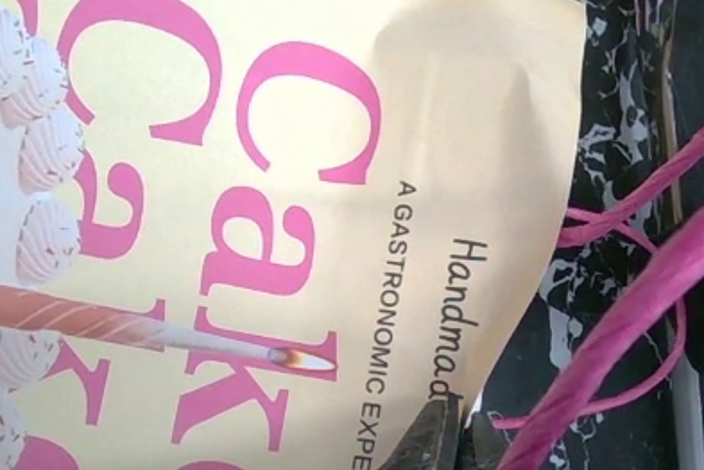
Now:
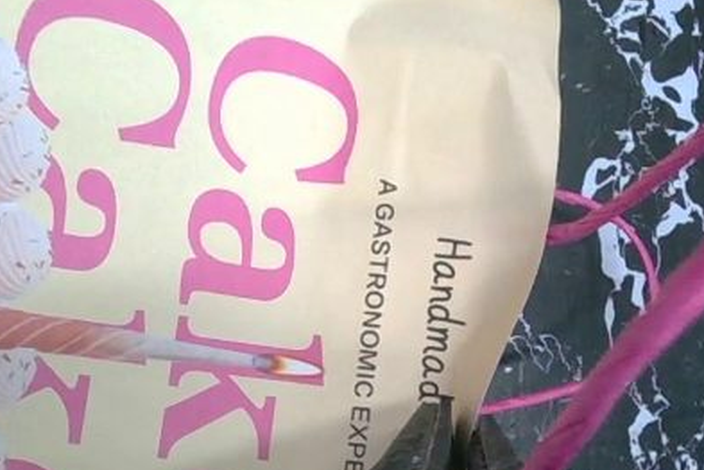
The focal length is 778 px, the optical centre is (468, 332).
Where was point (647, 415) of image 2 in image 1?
out of view
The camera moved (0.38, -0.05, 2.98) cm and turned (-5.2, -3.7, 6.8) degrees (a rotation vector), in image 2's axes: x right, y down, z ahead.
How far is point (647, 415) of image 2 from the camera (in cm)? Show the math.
Same point in image 1: out of view, so can't triangulate
Estimated depth ≈ 32.2 cm
